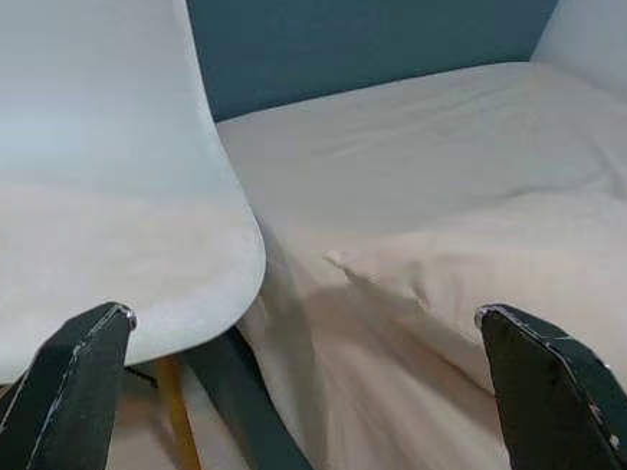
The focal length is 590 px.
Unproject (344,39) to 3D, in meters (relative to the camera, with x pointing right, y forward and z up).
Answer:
(0.047, 0.943, 0.308)

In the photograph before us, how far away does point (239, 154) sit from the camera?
81.8 centimetres

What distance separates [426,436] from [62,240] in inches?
16.80

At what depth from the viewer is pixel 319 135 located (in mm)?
866

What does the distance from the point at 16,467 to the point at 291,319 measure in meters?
0.637

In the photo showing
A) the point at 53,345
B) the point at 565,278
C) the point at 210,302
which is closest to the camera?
the point at 53,345

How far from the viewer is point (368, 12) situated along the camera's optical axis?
0.941 metres

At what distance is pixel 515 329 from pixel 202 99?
0.717 metres

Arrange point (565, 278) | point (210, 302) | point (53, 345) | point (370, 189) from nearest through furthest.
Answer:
point (53, 345), point (565, 278), point (210, 302), point (370, 189)

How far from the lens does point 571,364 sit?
0.087 meters

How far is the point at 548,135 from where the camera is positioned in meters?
0.931

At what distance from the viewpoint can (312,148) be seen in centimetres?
84.2

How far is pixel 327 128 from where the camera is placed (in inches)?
34.83

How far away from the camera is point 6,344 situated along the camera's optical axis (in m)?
0.507

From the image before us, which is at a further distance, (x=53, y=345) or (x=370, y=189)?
(x=370, y=189)

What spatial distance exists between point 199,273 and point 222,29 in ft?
1.288

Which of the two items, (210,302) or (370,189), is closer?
(210,302)

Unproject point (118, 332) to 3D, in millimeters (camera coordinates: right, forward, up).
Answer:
(-35, 103, -18)

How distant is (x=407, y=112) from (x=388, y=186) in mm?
196

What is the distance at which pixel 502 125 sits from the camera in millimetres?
940

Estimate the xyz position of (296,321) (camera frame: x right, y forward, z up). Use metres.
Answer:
(-0.020, 0.685, -0.101)

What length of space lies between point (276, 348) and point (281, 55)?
17.38 inches

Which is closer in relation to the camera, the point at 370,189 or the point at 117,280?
the point at 117,280
